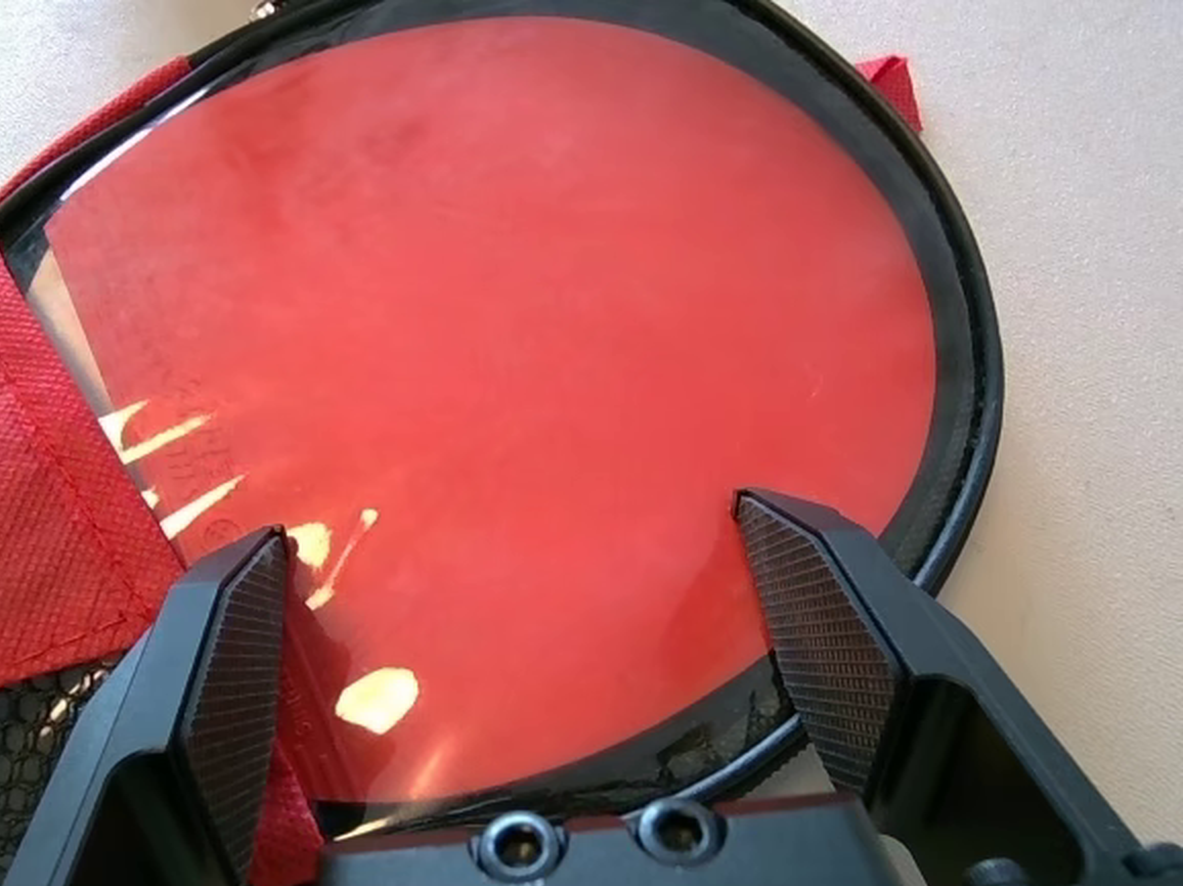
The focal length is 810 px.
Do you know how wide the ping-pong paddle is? 137 millimetres.
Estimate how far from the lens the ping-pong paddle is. 135 millimetres.
